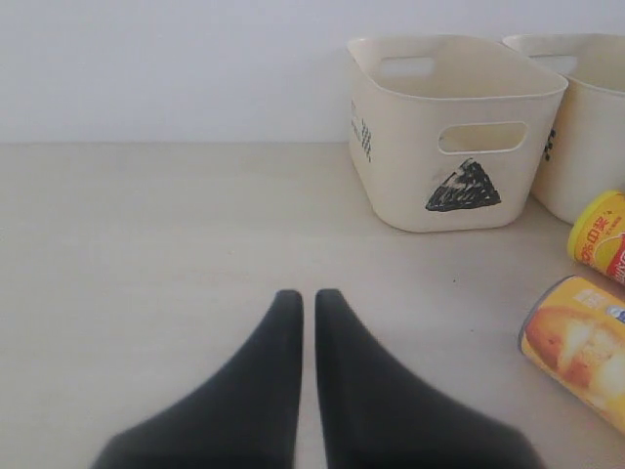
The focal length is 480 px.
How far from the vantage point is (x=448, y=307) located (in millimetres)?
392

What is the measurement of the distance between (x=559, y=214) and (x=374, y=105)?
0.23 m

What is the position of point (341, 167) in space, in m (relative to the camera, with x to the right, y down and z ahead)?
(0.039, -0.058, 0.614)

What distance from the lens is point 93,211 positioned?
0.52 metres

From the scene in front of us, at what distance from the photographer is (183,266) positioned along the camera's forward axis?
0.44 meters

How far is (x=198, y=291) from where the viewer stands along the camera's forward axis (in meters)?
0.41

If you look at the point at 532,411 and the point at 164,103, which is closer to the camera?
the point at 532,411

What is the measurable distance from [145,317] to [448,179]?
0.28 m

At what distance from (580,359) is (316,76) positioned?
465 mm

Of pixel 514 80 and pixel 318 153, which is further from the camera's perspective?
pixel 318 153

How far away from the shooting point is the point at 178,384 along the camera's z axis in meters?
0.33

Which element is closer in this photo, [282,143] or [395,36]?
[395,36]

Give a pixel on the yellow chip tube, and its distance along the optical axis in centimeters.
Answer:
[580, 348], 28.9 centimeters

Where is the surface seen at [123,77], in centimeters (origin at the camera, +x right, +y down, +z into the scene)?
(-24.5, -17.7, 63.4)

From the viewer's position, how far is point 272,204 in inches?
21.04

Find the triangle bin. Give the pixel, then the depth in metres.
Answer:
(445, 126), 0.401 metres

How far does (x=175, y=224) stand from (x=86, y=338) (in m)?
0.16

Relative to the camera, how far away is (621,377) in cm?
26.8

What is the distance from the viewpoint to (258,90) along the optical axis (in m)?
0.65
